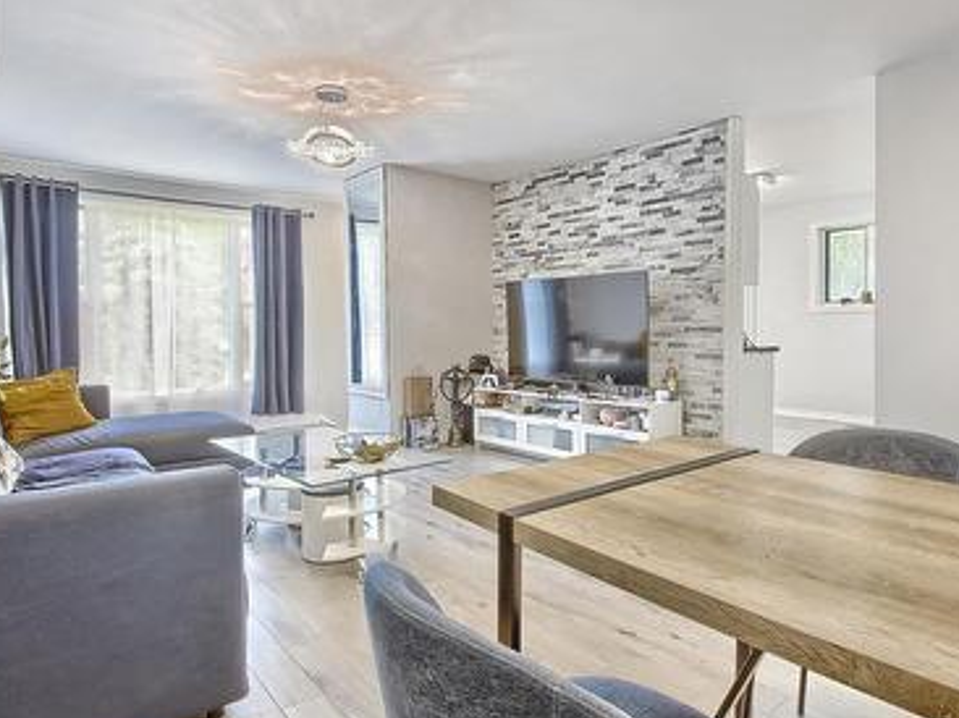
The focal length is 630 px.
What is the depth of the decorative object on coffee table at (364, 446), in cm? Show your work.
Edges: (334, 445), (400, 448)
True span ≈ 30.3 cm
Span in the image = √((400 - 334)² + (448 - 445)²) = 66 px
Depth = focal length × true span / span in the image = 630 × 30.3 / 66 = 289.2 cm
